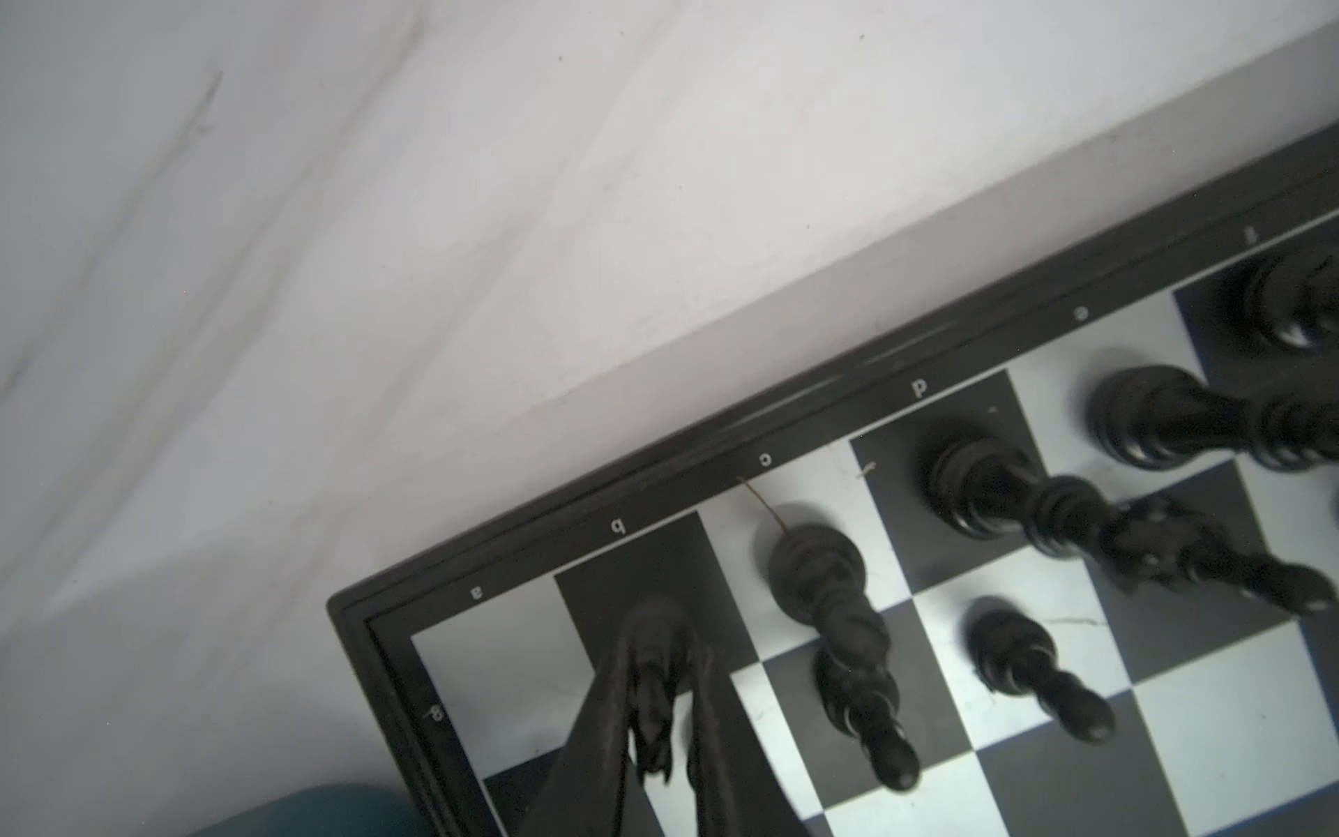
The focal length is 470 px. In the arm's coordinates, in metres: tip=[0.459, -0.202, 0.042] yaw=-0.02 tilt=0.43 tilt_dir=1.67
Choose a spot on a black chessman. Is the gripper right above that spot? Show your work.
Black chessman: at (816, 565)
Going straight down, the gripper lands at: (658, 678)
Offset right in the image ≈ 0.032 m
Offset up in the image ≈ 0.022 m
Image right, in the arm's axes = (cos(yaw), sin(yaw)) = (cos(-0.02), sin(-0.02)) = (1.000, -0.020)
Image up, in the arm's axes = (-sin(yaw), cos(yaw)) = (0.020, 1.000)
Move = offset right * image right + offset up * image up = 0.032 * (1.000, -0.020) + 0.022 * (0.020, 1.000) = (0.032, 0.021) m
New position = tip + move = (0.459, -0.202) + (0.032, 0.021) = (0.491, -0.181) m
Distance to move = sqrt(0.032^2 + 0.021^2) = 0.038 m
Lined up (within 0.02 m)? 0.038 >= 0.02, so no
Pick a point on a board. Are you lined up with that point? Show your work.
Board: at (476, 635)
Going straight down, the gripper lands at: (658, 678)
Offset right in the image ≈ -0.042 m
Offset up in the image ≈ 0.001 m
Image right, in the arm's axes = (cos(yaw), sin(yaw)) = (cos(-0.02), sin(-0.02)) = (1.000, -0.020)
Image up, in the arm's axes = (-sin(yaw), cos(yaw)) = (0.020, 1.000)
Move = offset right * image right + offset up * image up = -0.042 * (1.000, -0.020) + 0.001 * (0.020, 1.000) = (-0.042, 0.002) m
New position = tip + move = (0.459, -0.202) + (-0.042, 0.002) = (0.417, -0.200) m
Distance to move = sqrt((-0.042)^2 + 0.002^2) = 0.042 m
Lined up (within 0.02 m)? 0.042 >= 0.02, so no
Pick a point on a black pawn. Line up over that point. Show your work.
Black pawn: at (1011, 646)
Going straight down, the gripper lands at: (658, 678)
Offset right in the image ≈ 0.072 m
Offset up in the image ≈ 0.005 m
Image right, in the arm's axes = (cos(yaw), sin(yaw)) = (cos(-0.02), sin(-0.02)) = (1.000, -0.020)
Image up, in the arm's axes = (-sin(yaw), cos(yaw)) = (0.020, 1.000)
Move = offset right * image right + offset up * image up = 0.072 * (1.000, -0.020) + 0.005 * (0.020, 1.000) = (0.072, 0.004) m
New position = tip + move = (0.459, -0.202) + (0.072, 0.004) = (0.531, -0.198) m
Distance to move = sqrt(0.072^2 + 0.004^2) = 0.072 m
Lined up before moving (within 0.02 m)? 0.072 >= 0.02, so no
